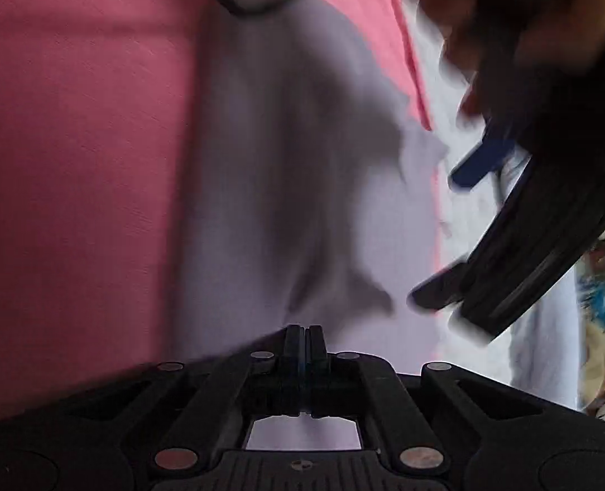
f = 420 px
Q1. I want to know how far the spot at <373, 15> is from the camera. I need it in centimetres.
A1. Roughly 31.9 centimetres from the viewpoint.

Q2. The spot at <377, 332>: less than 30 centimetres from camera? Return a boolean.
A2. True

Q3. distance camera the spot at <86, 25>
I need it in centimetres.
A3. The depth is 9.6 centimetres.

